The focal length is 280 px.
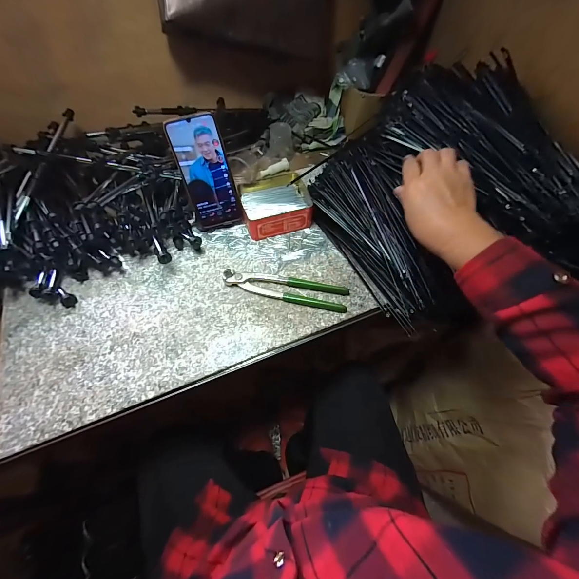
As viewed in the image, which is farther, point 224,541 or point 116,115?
point 116,115

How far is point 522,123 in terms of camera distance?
1.528 feet

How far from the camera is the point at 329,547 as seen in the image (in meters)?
0.24

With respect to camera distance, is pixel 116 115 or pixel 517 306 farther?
pixel 116 115

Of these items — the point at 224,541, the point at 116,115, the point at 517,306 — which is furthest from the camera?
the point at 116,115

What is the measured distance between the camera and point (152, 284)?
466 mm

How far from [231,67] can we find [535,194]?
25.80 inches

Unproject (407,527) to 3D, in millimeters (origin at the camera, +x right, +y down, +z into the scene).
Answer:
(87, 176, 208)

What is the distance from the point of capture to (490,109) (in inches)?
19.59

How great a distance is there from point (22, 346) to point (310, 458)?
20.53 inches

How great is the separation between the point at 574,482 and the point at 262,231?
0.46 meters

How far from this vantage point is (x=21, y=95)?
21.54 inches

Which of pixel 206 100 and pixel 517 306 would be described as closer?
pixel 517 306

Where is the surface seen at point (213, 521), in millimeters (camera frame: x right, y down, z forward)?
(-120, 365, 444)

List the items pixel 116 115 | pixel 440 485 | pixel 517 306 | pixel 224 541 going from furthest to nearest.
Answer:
pixel 440 485, pixel 116 115, pixel 224 541, pixel 517 306

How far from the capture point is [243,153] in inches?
25.06

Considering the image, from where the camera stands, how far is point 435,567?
0.611ft

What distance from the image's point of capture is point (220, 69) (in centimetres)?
63.7

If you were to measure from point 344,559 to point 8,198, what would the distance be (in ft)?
2.37

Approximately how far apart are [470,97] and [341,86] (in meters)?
0.28

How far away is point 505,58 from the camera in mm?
493

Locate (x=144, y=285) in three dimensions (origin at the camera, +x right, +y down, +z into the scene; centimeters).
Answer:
(-23.9, -0.6, 46.5)

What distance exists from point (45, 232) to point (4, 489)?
0.78 metres
